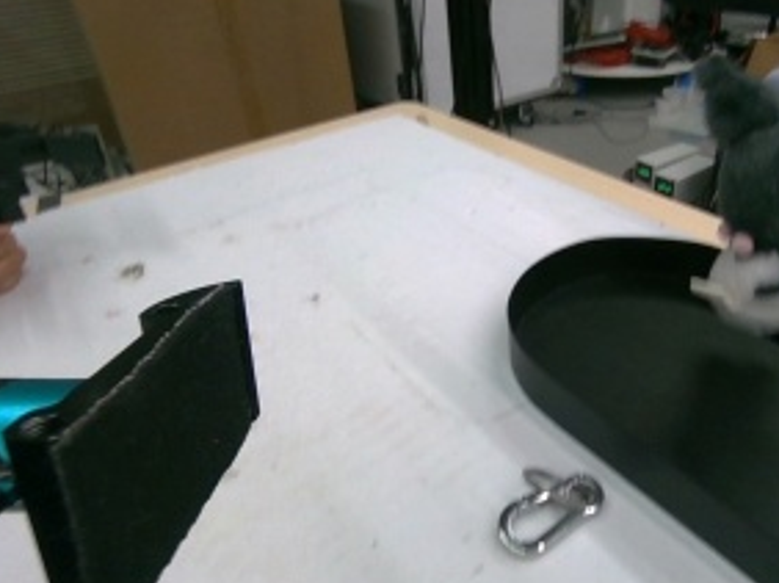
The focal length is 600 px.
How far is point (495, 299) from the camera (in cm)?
38.8
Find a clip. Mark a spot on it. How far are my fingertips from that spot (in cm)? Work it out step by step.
Where the fingertips would meet: at (519, 313), depth ≈ 11.2 cm
Clip: at (573, 493), depth ≈ 25.4 cm
Ahead = object depth − fingertip depth = 25.4 − 11.2 = 14.2 cm
Right of the fingertips ≈ 3.4 cm
Down from the fingertips ≈ 8.5 cm
Total distance = √(ahead² + right² + down²) = √(14.2² + 3.4² + 8.5²) = 16.9 cm
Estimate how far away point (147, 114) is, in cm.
178.5
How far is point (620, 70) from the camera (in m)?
2.752
